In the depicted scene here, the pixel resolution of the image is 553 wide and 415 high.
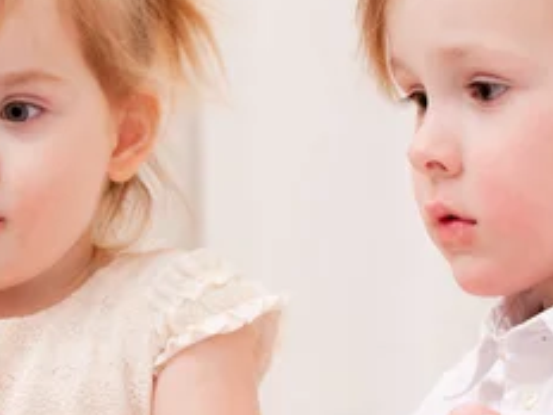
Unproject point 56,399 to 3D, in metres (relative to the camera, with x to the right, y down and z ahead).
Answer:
(-0.16, 0.14, 1.28)

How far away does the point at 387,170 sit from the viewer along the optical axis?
2.02 metres

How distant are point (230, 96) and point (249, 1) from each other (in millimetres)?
119

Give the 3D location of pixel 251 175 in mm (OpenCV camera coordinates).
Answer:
(-29, -37, 2074)

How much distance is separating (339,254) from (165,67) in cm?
63

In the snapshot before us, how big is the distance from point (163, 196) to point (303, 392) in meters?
0.34

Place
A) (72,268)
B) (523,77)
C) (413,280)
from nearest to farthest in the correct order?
(523,77)
(72,268)
(413,280)

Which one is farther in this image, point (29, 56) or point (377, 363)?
point (377, 363)

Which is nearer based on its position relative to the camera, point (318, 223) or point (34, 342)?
point (34, 342)

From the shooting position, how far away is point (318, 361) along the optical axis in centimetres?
200

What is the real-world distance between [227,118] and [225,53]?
0.24 ft

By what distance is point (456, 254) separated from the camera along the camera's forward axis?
1.14 m

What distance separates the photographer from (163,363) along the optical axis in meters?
1.28

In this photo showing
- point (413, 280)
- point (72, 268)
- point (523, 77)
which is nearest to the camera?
point (523, 77)

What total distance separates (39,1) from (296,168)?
2.57 feet

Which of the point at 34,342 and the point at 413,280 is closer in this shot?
the point at 34,342

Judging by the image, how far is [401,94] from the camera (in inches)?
49.3

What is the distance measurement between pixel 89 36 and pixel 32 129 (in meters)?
0.09

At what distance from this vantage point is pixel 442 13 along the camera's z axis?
1.14m

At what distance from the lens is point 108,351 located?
1.29 m

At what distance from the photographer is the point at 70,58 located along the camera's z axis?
1.31 metres

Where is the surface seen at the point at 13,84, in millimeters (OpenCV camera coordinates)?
(-186, -87, 1269)

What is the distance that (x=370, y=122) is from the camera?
2039 millimetres
